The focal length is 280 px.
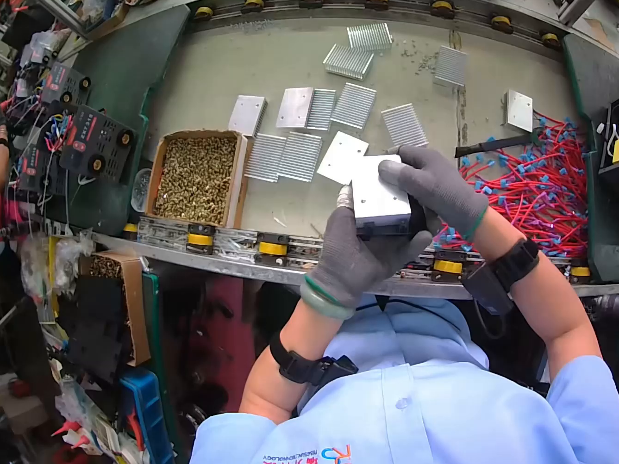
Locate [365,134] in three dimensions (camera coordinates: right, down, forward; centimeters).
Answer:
(10.0, -18.3, 50.0)

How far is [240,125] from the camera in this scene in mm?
523

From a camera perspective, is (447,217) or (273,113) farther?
(273,113)

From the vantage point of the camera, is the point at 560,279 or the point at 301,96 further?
the point at 301,96

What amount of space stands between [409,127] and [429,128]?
0.040m

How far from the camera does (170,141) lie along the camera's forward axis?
54.7 centimetres

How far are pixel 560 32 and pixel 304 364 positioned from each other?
87.8 centimetres

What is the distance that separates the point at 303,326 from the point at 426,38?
2.004 feet

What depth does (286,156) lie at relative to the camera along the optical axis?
0.504 metres

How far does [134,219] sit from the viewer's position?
0.558m

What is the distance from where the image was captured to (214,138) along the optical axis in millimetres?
532

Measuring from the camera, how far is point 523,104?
1.341 ft

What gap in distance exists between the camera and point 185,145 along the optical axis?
546 millimetres

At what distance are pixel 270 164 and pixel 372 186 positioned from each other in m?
0.254

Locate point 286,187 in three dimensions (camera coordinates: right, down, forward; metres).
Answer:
(-0.042, -0.081, 0.516)

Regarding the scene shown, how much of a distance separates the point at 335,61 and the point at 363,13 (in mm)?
159

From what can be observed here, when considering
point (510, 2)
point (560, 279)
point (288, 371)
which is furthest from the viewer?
point (510, 2)

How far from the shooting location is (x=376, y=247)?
32.5cm

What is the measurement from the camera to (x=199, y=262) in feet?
1.509

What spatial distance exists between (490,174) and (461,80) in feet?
0.663

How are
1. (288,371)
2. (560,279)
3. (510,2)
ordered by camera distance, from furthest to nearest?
(510,2), (288,371), (560,279)

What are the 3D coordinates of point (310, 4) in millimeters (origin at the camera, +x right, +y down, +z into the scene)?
(-22, -505, 484)
